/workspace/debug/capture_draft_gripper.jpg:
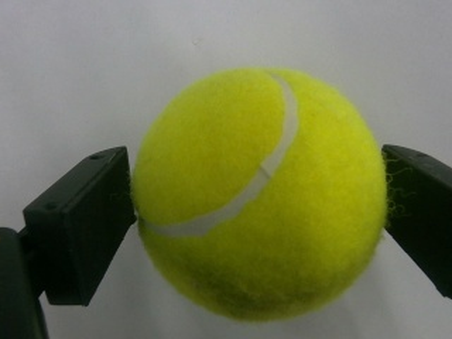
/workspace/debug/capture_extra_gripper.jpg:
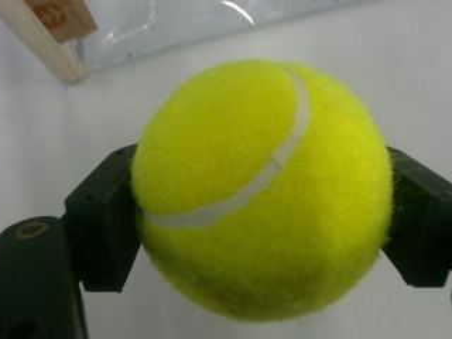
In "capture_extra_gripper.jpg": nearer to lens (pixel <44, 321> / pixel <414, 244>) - Pixel <44, 321>.
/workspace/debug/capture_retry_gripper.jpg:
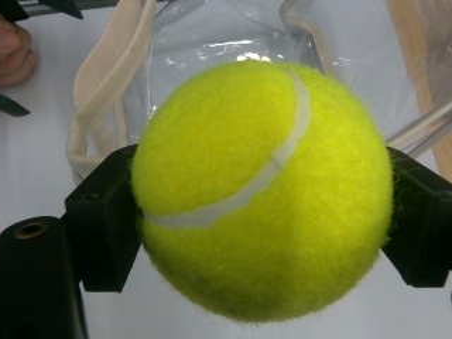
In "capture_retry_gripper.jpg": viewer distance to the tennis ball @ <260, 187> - 2.4 inches.
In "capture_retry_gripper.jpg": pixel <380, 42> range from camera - 14.9 inches.
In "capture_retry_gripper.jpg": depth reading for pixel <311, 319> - 12.3 inches.
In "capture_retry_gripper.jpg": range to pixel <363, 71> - 14.5 inches.
